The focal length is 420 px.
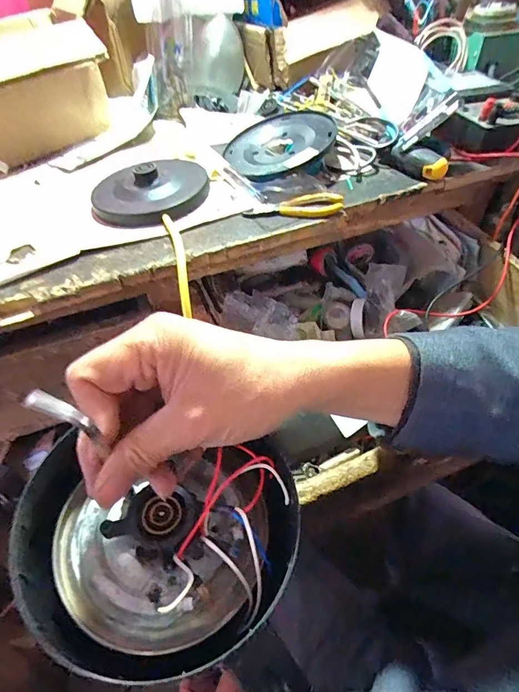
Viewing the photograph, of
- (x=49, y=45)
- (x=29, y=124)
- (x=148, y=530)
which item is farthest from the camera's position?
(x=49, y=45)

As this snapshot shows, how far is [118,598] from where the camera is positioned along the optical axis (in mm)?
220

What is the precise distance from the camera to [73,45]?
59.4 centimetres

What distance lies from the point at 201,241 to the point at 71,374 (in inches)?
10.42

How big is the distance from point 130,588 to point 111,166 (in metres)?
0.519

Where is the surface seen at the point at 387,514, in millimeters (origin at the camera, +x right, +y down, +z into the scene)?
(145, 192, 473)

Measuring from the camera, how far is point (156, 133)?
63.5 cm

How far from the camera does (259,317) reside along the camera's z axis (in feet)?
1.649

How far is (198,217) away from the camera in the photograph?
18.33 inches

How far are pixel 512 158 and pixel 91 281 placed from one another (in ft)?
1.607

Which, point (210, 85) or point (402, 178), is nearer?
point (402, 178)

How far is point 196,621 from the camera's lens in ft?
0.738

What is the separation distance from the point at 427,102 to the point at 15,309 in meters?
0.580

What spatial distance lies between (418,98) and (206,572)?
2.050 feet

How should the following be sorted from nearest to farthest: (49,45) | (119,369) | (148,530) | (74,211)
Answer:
1. (119,369)
2. (148,530)
3. (74,211)
4. (49,45)

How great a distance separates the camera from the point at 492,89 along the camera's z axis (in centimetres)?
54.7

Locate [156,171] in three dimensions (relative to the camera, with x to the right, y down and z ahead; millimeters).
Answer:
(-121, -206, 492)

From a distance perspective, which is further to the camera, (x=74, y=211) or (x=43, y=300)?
(x=74, y=211)

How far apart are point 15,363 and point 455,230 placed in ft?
1.851

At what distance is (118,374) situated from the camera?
201 mm

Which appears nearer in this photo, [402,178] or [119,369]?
[119,369]

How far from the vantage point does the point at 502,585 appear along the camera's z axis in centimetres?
40.8

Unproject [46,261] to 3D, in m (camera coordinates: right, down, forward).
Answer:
(-0.221, -0.087, 0.431)
